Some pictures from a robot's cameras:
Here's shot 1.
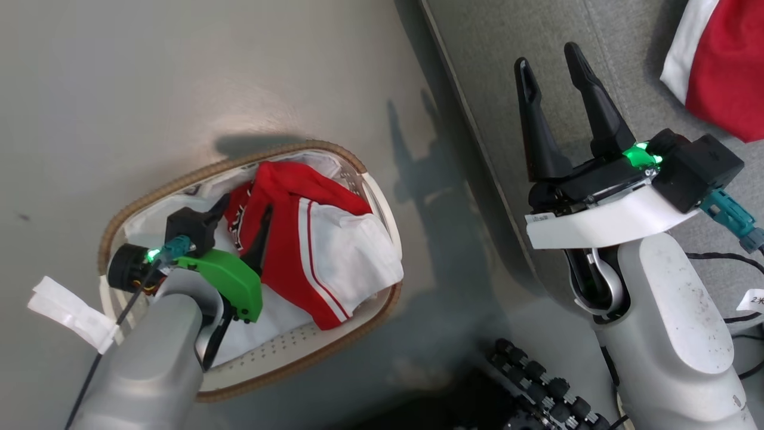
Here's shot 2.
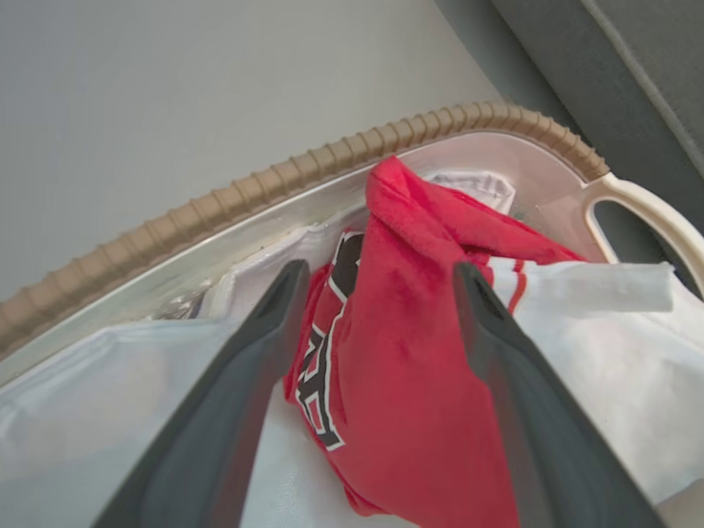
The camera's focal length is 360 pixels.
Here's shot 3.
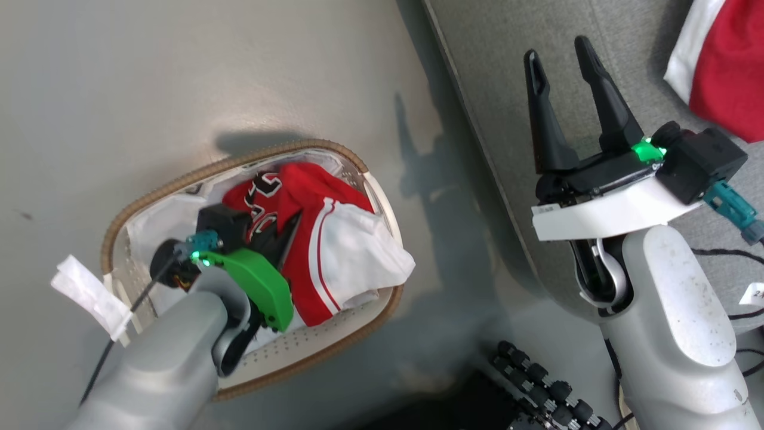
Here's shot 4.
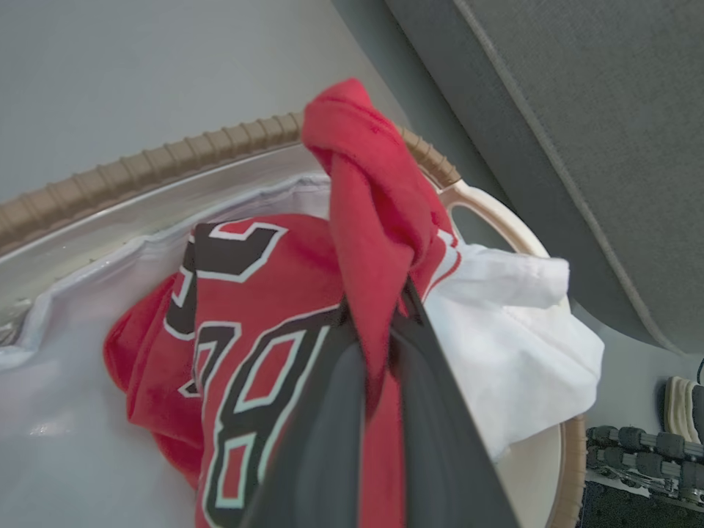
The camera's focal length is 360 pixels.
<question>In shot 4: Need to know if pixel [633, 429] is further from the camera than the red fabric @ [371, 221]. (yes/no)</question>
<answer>yes</answer>
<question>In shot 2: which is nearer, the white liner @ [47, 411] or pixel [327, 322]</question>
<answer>white liner @ [47, 411]</answer>
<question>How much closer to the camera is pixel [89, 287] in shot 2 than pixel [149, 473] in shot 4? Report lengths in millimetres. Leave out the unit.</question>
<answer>81</answer>
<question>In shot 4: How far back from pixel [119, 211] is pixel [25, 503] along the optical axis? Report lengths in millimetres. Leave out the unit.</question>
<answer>35</answer>
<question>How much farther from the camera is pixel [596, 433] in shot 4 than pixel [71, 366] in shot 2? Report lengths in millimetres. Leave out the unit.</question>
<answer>262</answer>
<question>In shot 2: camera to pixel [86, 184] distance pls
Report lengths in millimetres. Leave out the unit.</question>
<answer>231</answer>
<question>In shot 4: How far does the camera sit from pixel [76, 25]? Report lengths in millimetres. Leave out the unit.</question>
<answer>235</answer>
